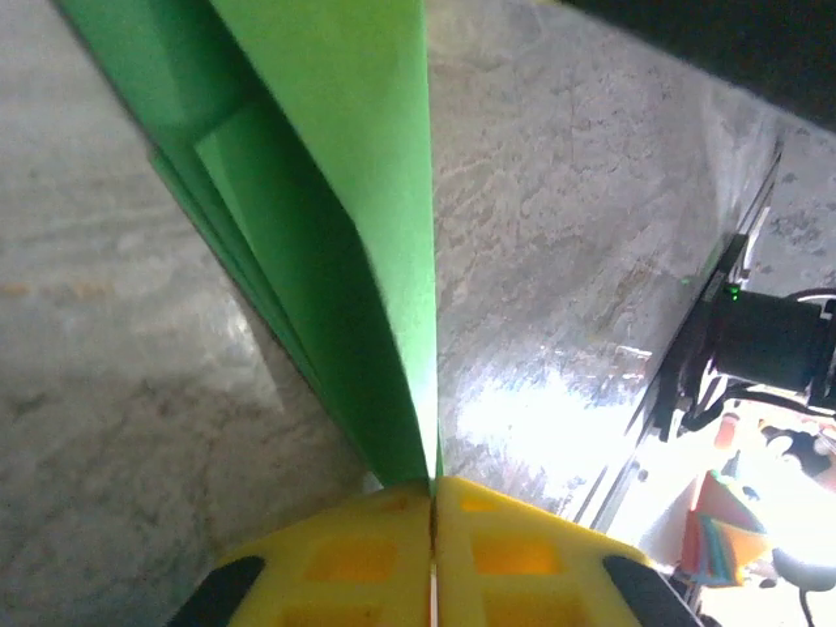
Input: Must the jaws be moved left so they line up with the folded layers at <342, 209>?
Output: yes
